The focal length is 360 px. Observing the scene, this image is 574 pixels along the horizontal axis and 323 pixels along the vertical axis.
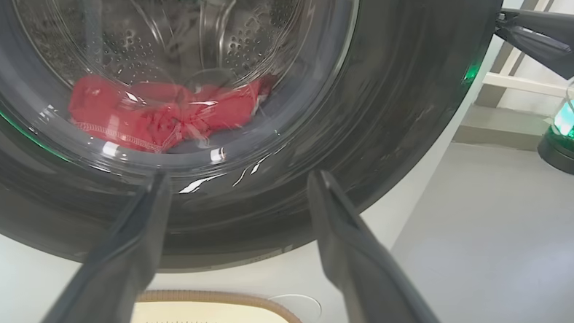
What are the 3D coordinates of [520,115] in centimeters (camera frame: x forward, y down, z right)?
(168.9, -20.6, 103.4)

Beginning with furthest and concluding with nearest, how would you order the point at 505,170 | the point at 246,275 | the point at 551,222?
the point at 505,170 → the point at 551,222 → the point at 246,275

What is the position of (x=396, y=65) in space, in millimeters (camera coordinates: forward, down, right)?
(285, -75, 85)

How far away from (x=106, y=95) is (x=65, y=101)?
4.0cm

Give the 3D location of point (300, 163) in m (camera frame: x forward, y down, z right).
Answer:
(0.336, 0.002, 0.012)

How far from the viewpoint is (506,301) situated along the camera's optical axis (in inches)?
30.92

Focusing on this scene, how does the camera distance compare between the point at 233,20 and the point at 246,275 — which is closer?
the point at 233,20

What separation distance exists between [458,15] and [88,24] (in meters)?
0.312

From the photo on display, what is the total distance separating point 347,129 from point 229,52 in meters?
0.141

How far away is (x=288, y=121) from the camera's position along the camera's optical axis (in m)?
0.347

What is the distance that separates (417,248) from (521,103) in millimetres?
1258

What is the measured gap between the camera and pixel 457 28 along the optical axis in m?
0.266

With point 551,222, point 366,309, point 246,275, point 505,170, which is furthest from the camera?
point 505,170

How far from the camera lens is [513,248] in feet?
3.115

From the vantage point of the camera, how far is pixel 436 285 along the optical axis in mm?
772

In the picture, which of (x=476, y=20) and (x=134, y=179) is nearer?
(x=476, y=20)

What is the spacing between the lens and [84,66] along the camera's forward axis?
1.088ft

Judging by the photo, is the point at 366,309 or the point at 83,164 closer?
the point at 366,309

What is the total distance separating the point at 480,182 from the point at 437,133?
102.4 cm

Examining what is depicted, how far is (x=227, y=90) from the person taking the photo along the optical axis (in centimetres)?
37.1

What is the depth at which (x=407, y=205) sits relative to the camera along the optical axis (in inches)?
16.74

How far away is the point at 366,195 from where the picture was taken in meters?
0.338

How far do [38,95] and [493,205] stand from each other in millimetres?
1174
